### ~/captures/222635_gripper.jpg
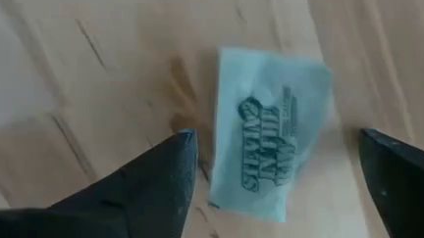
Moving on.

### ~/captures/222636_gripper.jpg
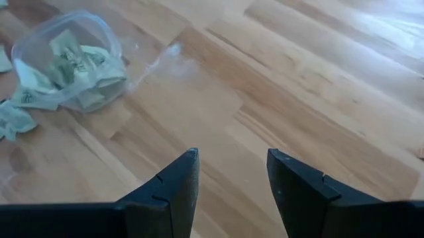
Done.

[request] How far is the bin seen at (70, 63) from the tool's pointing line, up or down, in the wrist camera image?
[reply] up by 3.4 cm
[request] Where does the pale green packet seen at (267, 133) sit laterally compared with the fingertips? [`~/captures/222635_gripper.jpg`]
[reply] left by 0.6 cm
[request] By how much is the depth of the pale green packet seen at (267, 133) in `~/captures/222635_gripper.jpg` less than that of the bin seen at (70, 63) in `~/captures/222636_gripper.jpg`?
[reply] 11.3 cm
